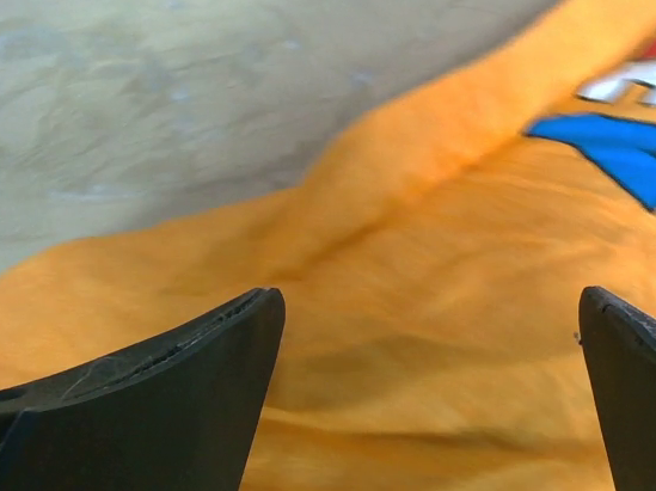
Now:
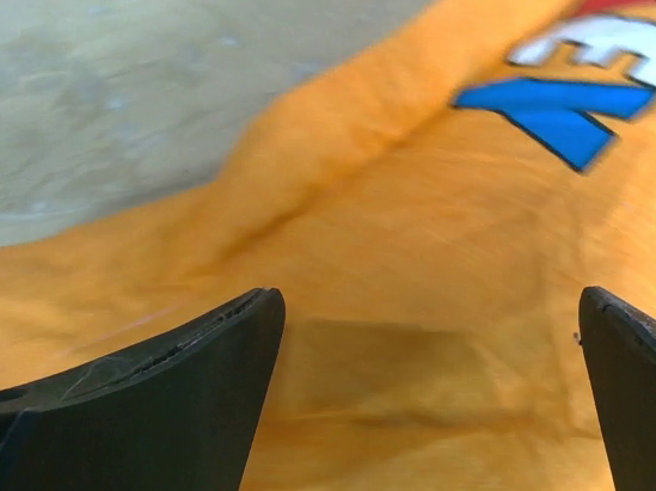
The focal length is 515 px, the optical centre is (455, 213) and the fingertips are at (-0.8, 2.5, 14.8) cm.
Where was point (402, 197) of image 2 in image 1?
[481, 220]
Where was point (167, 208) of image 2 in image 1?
[255, 209]
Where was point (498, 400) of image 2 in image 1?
[571, 428]
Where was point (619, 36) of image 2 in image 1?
out of view
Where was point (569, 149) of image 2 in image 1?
[642, 189]
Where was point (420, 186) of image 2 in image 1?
[498, 211]
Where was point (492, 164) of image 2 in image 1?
[569, 196]
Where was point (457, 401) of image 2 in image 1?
[531, 427]
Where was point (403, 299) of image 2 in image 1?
[481, 316]
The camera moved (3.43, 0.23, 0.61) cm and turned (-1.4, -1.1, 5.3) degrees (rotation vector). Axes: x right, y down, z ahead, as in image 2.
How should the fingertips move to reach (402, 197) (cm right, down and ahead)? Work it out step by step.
Match in image 1: (481, 220)
Lens distortion: small
With the camera's turn undone = (481, 220) rotated by (1.4, 1.1, -5.3) degrees = (491, 205)
Shift in x = 491 - 402 = 89 px
Pixels from centre = 491 - 455 = 36 px
Depth = (focal length * move right - pixels from centre * move ahead) / shift = (515 * 3.43 - 36 * 0.61) / 89 = (1766.45 - 21.96) / 89 = 1744.49 / 89 = 19.6 cm
Right of the camera = (x - centre x) * depth / focal length = (402 - 455) * 19.6 / 515 = -2.0 cm
Down from the camera = (y - centre y) * depth / focal length = (197 - 213) * 19.6 / 515 = -0.6 cm
Offset = (right, down, depth) - fingertips = (-2.0, -0.6, 19.6) - (-0.8, 2.5, 14.8) = (-1.2, -3.1, 4.8) cm
Would the fingertips close on that exact spot? no
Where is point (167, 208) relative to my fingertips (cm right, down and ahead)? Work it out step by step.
Match in image 1: (255, 209)
Lens distortion: small
With the camera's turn undone = (255, 209) rotated by (1.4, 1.1, -5.3) degrees = (266, 214)
Shift in x = 266 - 167 = 99 px
Pixels from centre = 266 - 455 = -189 px
Depth = (focal length * move right - pixels from centre * move ahead) / shift = (515 * 3.43 - (-189) * 0.61) / 99 = (1766.45 - (-115.29)) / 99 = 1881.74 / 99 = 19.0 cm
Right of the camera = (x - centre x) * depth / focal length = (167 - 455) * 19.0 / 515 = -10.6 cm
Down from the camera = (y - centre y) * depth / focal length = (208 - 213) * 19.0 / 515 = -0.2 cm
Offset = (right, down, depth) - fingertips = (-10.6, -0.2, 19.0) - (-0.8, 2.5, 14.8) = (-9.8, -2.7, 4.2) cm
Would the fingertips close on that exact spot? no
